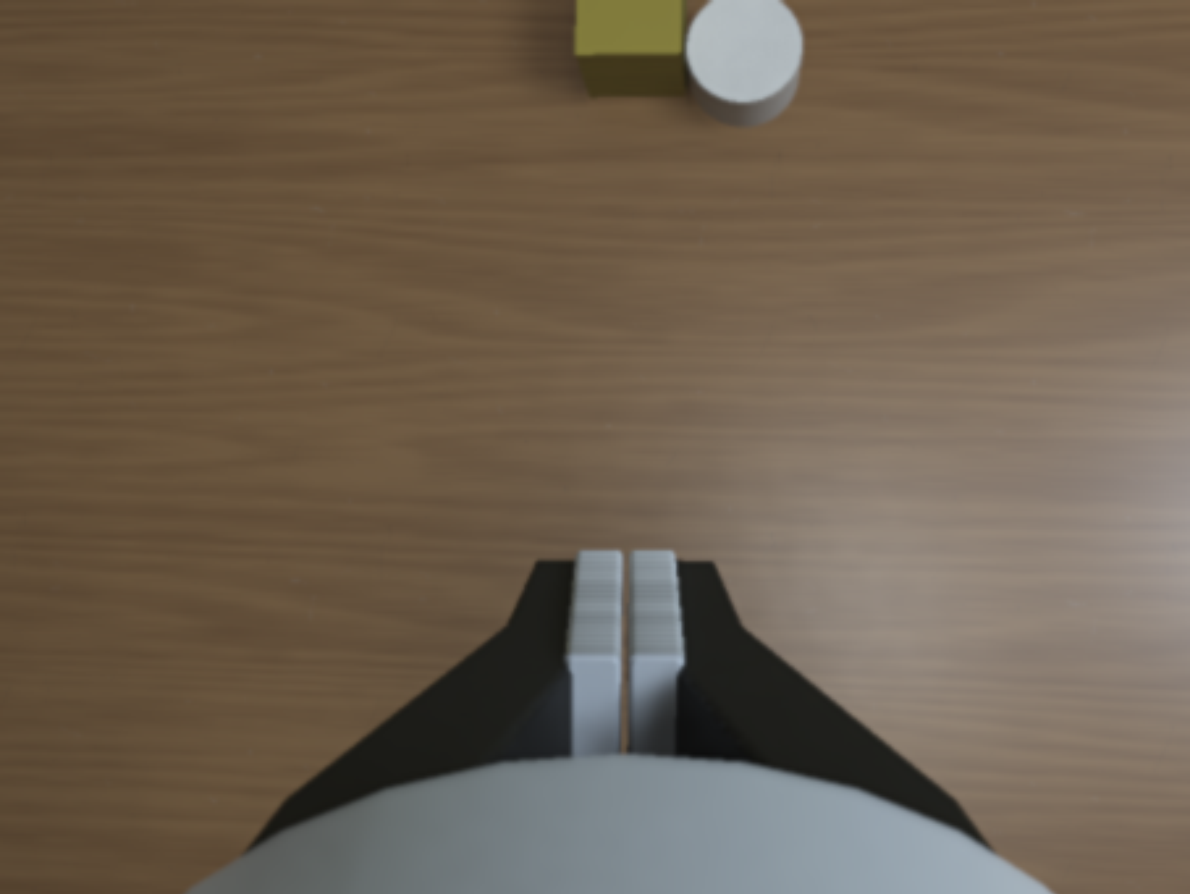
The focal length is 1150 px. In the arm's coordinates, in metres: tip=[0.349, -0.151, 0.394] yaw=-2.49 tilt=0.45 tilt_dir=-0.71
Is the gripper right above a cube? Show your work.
Cube: pixel (633, 48)
Where the gripper would land: (703, 593)
Gap right in the picture ≈ -0.027 m
Gap up in the picture ≈ 0.203 m
Picture right, in the arm's axes = (cos(yaw), sin(yaw)) = (cos(-2.49), sin(-2.49)) = (-0.795, -0.606)
Picture up, in the arm's axes = (-sin(yaw), cos(yaw)) = (0.606, -0.795)
Move = gap right × picture right + gap up × picture up = -0.027 × (-0.795, -0.606) + 0.203 × (0.606, -0.795) = (0.144, -0.145) m
Goal = tip + move = (0.349, -0.151) + (0.144, -0.145) = (0.493, -0.296) m
Distance to move = √(0.144² + (-0.145)²) = 0.204 m
Lined up (within 0.02 m)? 0.204 ≥ 0.02, so no
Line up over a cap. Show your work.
Cap: pixel (745, 58)
Where the gripper would land: (703, 593)
Gap right in the picture ≈ 0.016 m
Gap up in the picture ≈ 0.204 m
Picture right, in the arm's axes = (cos(yaw), sin(yaw)) = (cos(-2.49), sin(-2.49)) = (-0.795, -0.606)
Picture up, in the arm's axes = (-sin(yaw), cos(yaw)) = (0.606, -0.795)
Move = gap right × picture right + gap up × picture up = 0.016 × (-0.795, -0.606) + 0.204 × (0.606, -0.795) = (0.111, -0.172) m
Goal = tip + move = (0.349, -0.151) + (0.111, -0.172) = (0.460, -0.323) m
Distance to move = √(0.111² + (-0.172)²) = 0.205 m
Lined up already (within 0.02 m)? 0.205 ≥ 0.02, so no
